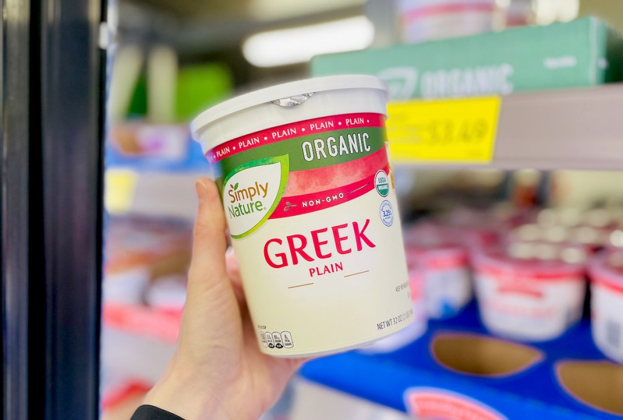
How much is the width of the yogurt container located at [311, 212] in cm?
9.9
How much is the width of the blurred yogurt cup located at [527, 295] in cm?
9.2
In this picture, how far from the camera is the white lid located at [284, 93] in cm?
41.0
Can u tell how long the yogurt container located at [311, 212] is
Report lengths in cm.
15.8
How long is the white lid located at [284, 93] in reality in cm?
11.2
